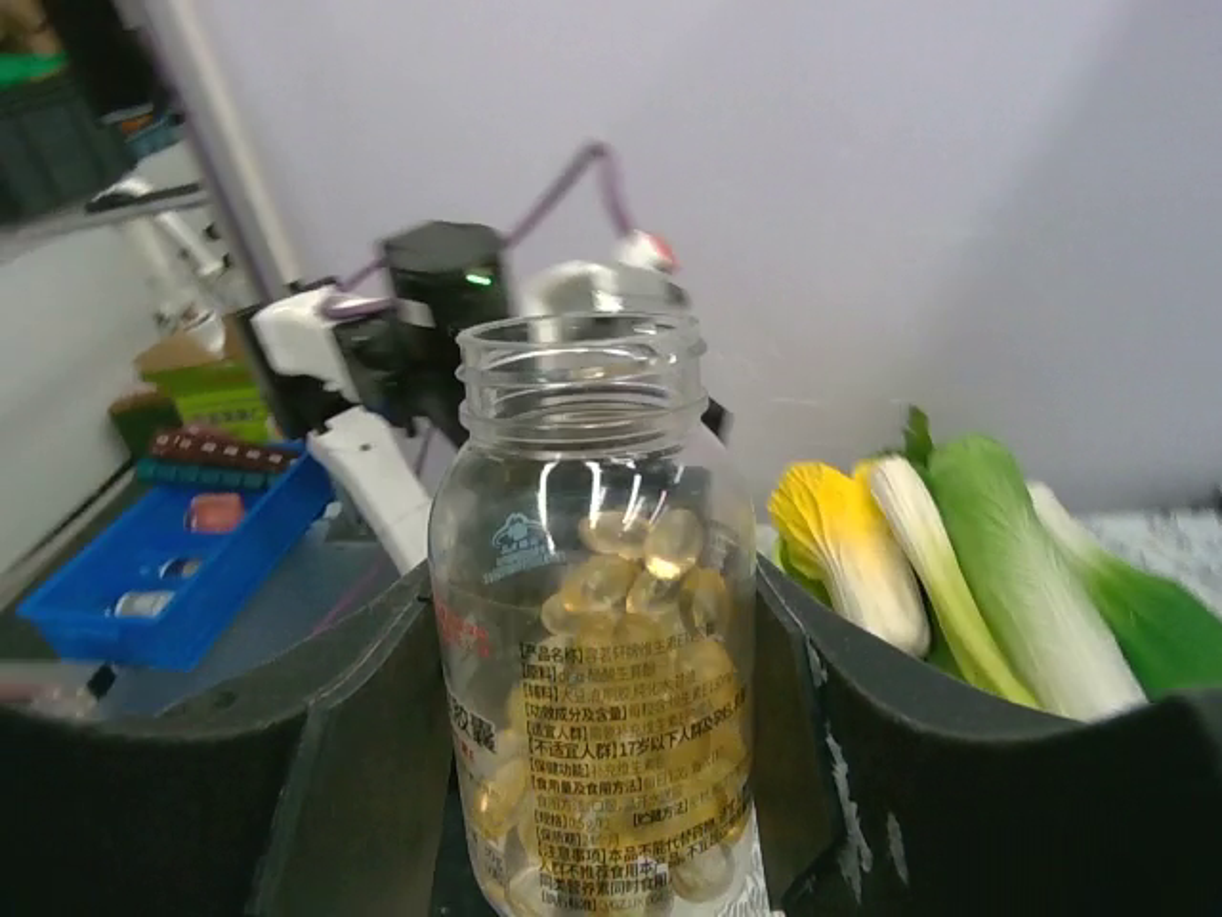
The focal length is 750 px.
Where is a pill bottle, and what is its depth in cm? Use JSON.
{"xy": [592, 526], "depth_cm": 10.2}
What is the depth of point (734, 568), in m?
0.113
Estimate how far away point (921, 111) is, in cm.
67.2
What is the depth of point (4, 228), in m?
1.118
